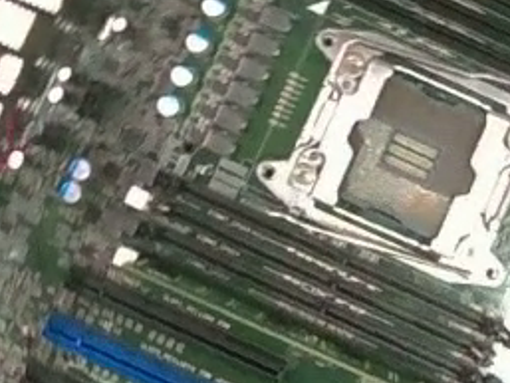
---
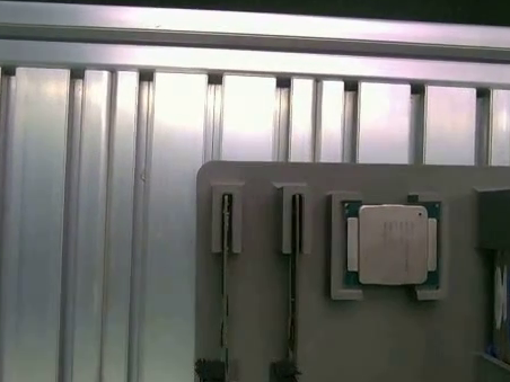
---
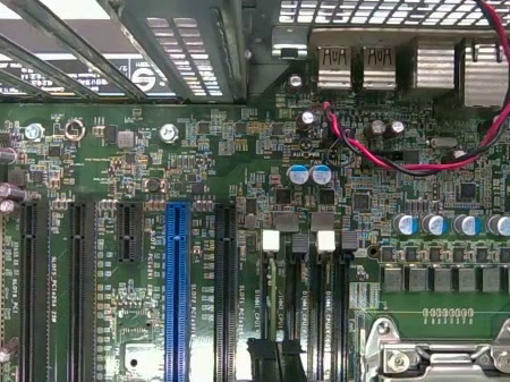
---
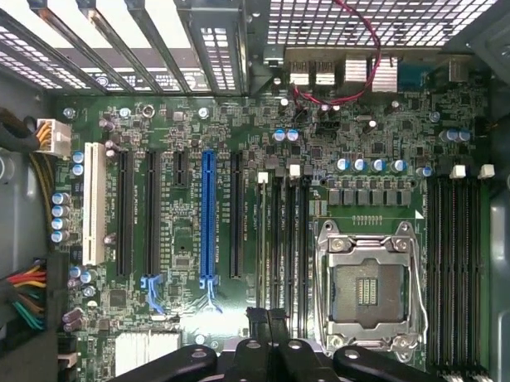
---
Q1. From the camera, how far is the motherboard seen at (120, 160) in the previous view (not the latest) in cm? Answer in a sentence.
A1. The camera is separated from the motherboard seen at (120, 160) in the previous view (not the latest) by 19.3 cm.

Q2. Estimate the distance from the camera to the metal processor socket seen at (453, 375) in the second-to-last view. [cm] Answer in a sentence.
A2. The distance between the lens and the metal processor socket seen at (453, 375) in the second-to-last view is 18.6 cm.

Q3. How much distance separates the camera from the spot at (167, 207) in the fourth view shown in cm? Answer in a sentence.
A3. The camera is separated from the spot at (167, 207) in the fourth view shown by 24.0 cm.

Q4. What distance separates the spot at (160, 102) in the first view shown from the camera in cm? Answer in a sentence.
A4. The estimated depth of the spot at (160, 102) in the first view shown from the camera is 29.7 cm.

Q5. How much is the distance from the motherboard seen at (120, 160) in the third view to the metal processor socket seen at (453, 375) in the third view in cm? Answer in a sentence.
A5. The 3D distance between the motherboard seen at (120, 160) in the third view and the metal processor socket seen at (453, 375) in the third view comes to 16.8 cm.

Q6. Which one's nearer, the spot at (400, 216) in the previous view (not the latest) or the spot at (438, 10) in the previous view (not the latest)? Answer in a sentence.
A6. Looking at the spot at (400, 216) in the previous view (not the latest) and the spot at (438, 10) in the previous view (not the latest), the camera sits closer to the spot at (438, 10) in the previous view (not the latest).

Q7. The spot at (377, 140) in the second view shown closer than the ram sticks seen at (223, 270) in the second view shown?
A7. no

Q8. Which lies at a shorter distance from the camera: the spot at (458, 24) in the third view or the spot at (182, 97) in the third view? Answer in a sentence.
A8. Out of the spot at (458, 24) in the third view and the spot at (182, 97) in the third view, closest to the camera is the spot at (458, 24) in the third view.

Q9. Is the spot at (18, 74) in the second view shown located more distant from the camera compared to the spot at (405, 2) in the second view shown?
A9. no

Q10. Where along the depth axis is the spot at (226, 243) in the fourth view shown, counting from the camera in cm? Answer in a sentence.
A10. From the lens, the spot at (226, 243) in the fourth view shown is about 23.9 cm away.

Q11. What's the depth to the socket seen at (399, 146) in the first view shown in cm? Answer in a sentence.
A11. The camera is separated from the socket seen at (399, 146) in the first view shown by 29.7 cm.

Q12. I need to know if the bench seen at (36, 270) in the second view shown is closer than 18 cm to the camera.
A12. no

